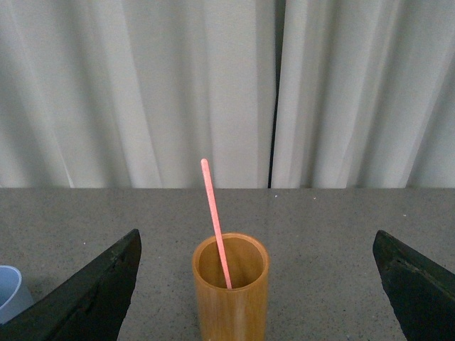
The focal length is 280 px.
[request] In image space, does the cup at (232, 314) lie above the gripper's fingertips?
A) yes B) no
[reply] B)
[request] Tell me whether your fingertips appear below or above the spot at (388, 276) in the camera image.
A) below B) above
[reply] B)
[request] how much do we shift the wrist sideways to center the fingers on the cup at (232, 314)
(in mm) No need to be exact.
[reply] 4 millimeters to the left.
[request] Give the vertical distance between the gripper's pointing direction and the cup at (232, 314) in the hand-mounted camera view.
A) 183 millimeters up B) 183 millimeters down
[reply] B)
